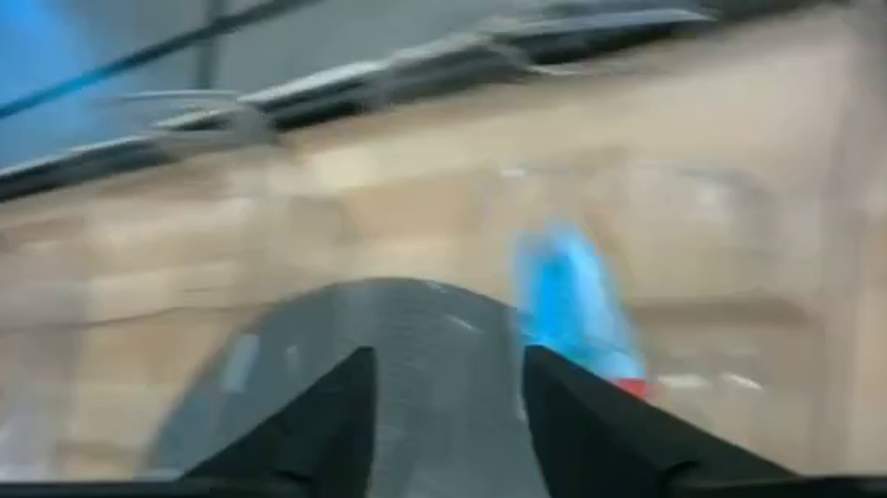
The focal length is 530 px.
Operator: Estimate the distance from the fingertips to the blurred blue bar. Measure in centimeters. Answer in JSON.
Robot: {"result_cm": 16.5}
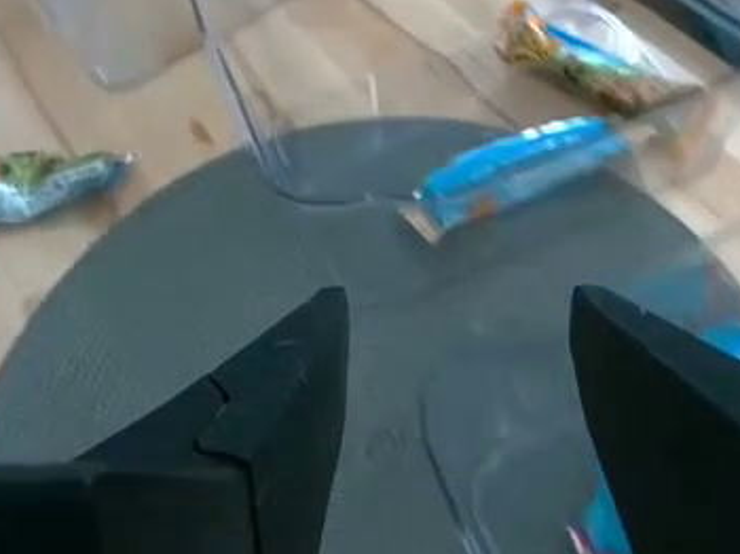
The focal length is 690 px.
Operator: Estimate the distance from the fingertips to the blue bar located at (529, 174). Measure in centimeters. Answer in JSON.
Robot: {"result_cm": 23.5}
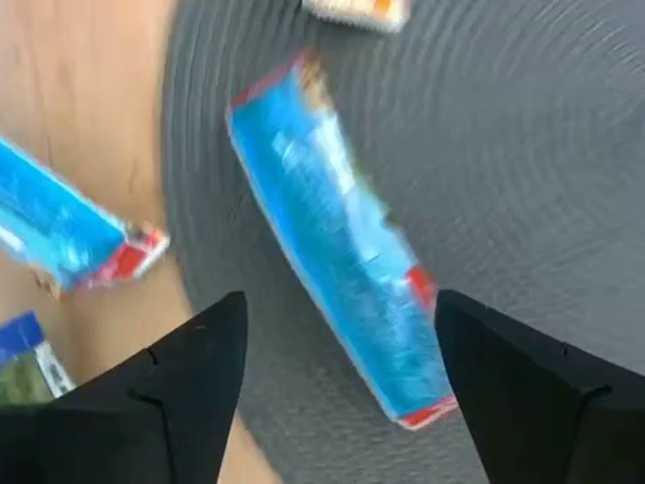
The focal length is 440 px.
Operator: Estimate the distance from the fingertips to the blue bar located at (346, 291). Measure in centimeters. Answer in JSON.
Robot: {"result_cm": 2.9}
